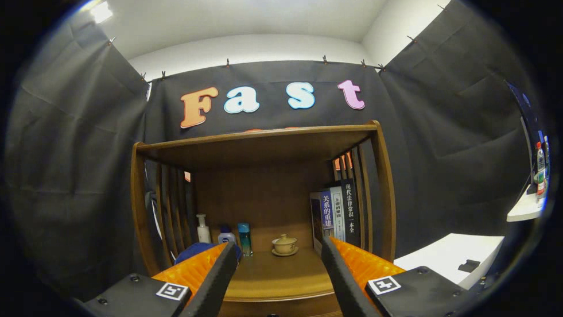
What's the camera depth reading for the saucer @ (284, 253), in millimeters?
Around 613 millimeters
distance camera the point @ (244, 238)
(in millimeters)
Around 665 millimeters
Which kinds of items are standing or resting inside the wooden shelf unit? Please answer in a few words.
Bottles, books, a lidded cup and a saucer
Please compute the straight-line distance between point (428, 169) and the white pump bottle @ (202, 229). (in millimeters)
Around 1532 millimeters
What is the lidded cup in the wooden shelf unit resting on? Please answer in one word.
Saucer
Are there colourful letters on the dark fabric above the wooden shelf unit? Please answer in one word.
Yes
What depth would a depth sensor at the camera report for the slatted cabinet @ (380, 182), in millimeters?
Around 407 millimeters
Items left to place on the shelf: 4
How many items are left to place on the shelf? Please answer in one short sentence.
There are 4 items left to place on the shelf.
